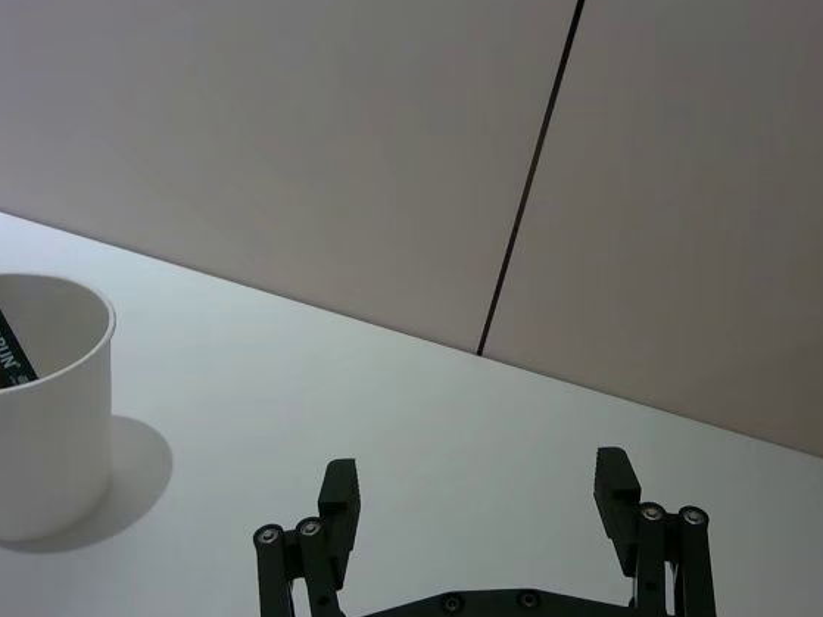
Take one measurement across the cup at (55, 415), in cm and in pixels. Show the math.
Real size ~ 13.2 cm
Opposite edges: (55, 277), (55, 533)
Apparent size = 533 - 277 = 256 px
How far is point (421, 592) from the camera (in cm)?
31.8
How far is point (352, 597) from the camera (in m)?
0.308
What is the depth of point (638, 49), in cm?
34.8
